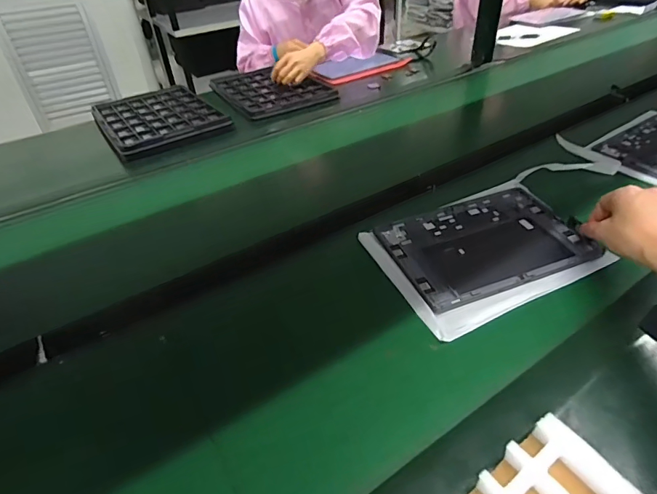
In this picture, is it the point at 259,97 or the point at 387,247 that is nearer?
the point at 387,247

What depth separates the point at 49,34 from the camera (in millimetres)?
1937

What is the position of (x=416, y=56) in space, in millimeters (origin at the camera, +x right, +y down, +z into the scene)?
(257, -553, 1196)

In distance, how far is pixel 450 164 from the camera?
0.682 m

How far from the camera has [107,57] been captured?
2.058m

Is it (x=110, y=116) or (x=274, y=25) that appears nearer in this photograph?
(x=110, y=116)

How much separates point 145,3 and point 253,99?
1.996 m

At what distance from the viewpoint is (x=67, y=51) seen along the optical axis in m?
2.000

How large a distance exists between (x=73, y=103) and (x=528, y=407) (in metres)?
2.451

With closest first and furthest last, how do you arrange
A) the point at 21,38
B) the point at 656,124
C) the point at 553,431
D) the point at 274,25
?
the point at 553,431
the point at 656,124
the point at 274,25
the point at 21,38

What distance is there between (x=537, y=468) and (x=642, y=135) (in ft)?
2.318

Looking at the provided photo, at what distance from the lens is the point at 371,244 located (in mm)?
553

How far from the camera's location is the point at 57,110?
2080 mm

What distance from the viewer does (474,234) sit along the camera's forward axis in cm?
57.0

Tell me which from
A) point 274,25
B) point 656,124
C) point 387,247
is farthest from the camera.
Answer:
point 274,25

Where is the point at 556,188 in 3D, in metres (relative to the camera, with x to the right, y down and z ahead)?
(0.346, -0.088, 0.623)

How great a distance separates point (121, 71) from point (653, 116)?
7.334 ft

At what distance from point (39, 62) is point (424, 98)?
1.891 m

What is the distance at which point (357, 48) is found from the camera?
1058mm

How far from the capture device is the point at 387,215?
63.3 cm

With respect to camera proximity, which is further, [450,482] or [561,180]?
[561,180]

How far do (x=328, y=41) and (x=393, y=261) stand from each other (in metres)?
0.736

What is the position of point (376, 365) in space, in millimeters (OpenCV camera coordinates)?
(52, 130, 452)
